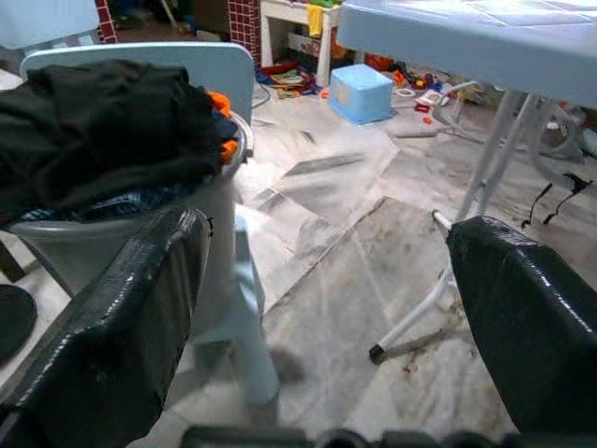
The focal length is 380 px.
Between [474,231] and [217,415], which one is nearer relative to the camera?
[474,231]

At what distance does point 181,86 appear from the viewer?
0.488 metres

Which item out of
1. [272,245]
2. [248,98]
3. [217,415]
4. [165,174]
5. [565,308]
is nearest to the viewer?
[565,308]

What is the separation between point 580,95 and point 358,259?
845 millimetres

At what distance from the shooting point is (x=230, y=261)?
0.607 meters

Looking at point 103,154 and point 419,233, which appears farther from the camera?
point 419,233

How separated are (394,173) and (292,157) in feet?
1.344

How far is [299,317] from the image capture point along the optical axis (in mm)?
985

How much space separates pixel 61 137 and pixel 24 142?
3.2 centimetres

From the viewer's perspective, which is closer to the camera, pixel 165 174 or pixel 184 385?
pixel 165 174

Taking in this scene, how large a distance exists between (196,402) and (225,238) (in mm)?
483

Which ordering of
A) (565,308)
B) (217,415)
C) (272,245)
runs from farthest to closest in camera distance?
(272,245), (217,415), (565,308)

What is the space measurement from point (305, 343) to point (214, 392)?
236 mm

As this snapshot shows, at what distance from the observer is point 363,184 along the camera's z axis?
55.92 inches

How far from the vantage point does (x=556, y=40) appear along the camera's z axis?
1.041 feet

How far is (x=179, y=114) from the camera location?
1.427ft

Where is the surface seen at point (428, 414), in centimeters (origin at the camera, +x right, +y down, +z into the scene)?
(28.1, 41.4, 81.5)

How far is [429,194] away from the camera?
1.384 m

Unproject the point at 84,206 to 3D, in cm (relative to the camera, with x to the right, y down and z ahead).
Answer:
(-19.8, -1.4, 35.2)

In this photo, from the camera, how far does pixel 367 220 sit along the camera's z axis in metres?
1.268

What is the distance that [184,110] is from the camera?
445 mm

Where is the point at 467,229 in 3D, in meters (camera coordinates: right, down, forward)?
(0.043, 0.002, 0.095)
